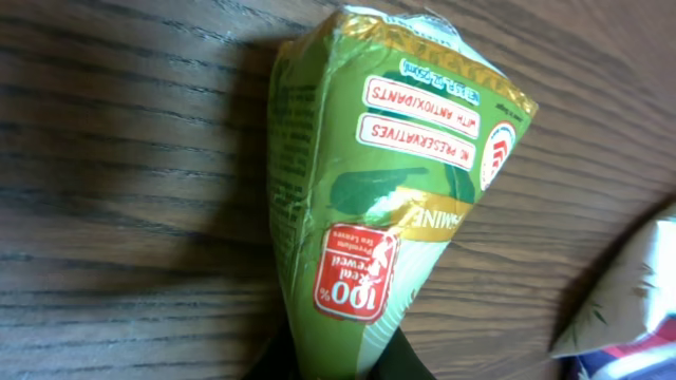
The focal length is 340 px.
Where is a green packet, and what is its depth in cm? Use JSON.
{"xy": [399, 116], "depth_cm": 6.0}
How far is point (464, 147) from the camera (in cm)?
6.7
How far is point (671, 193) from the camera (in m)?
0.303
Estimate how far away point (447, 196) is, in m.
0.066
